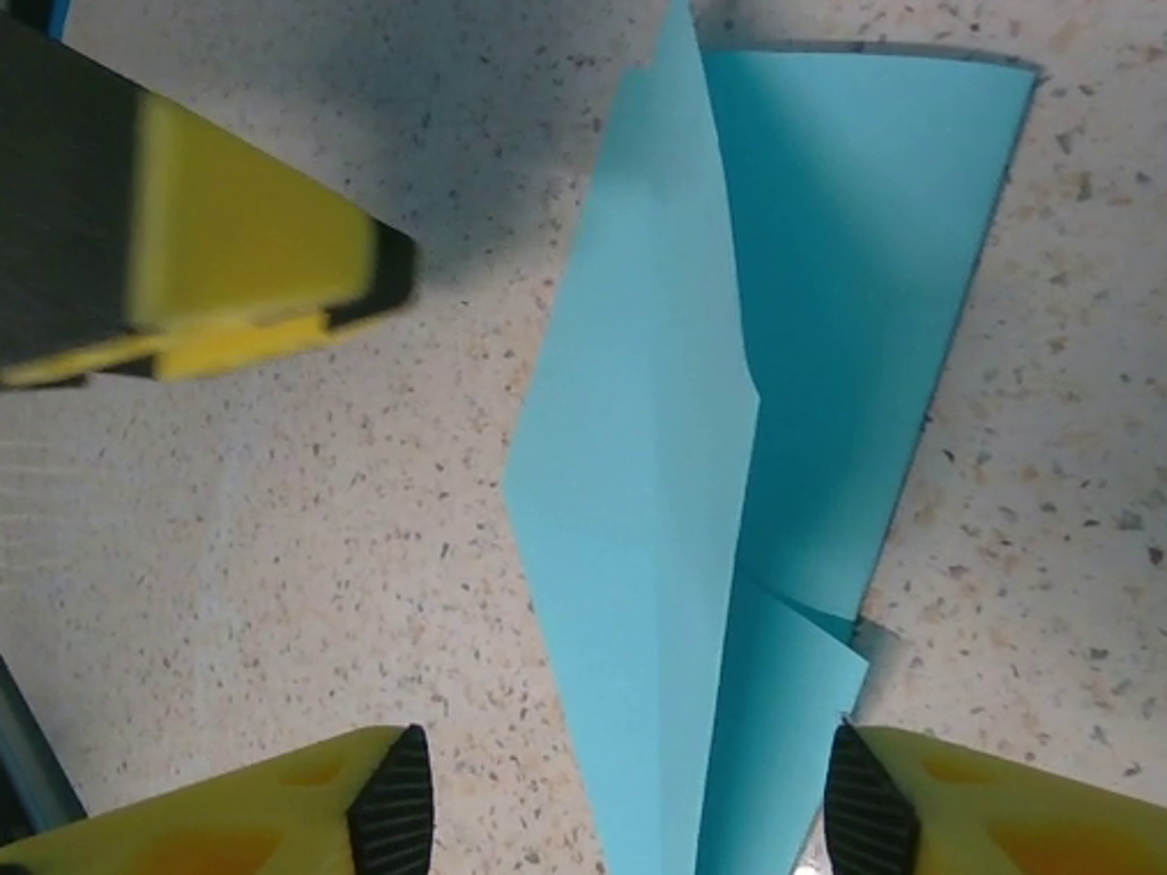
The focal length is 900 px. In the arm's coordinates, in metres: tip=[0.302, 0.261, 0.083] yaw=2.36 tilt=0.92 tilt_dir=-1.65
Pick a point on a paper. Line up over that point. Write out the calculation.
Paper: pixel (717, 454)
Going straight down, the gripper lands at: (921, 707)
Offset right in the picture: about -0.027 m
Offset up in the picture: about 0.044 m
Picture right, in the arm's axes = (cos(yaw), sin(yaw)) = (cos(2.36), sin(2.36)) = (-0.710, 0.704)
Picture up, in the arm's axes = (-sin(yaw), cos(yaw)) = (-0.704, -0.710)
Move = offset right * picture right + offset up * picture up = -0.027 * (-0.710, 0.704) + 0.044 * (-0.704, -0.710) = (-0.012, -0.050) m
Goal = tip + move = (0.302, 0.261) + (-0.012, -0.050) = (0.290, 0.211) m
Distance to move = sqrt((-0.012)^2 + (-0.050)^2) = 0.051 m
Already lined up (within 0.02 m)? 0.051 >= 0.02, so no
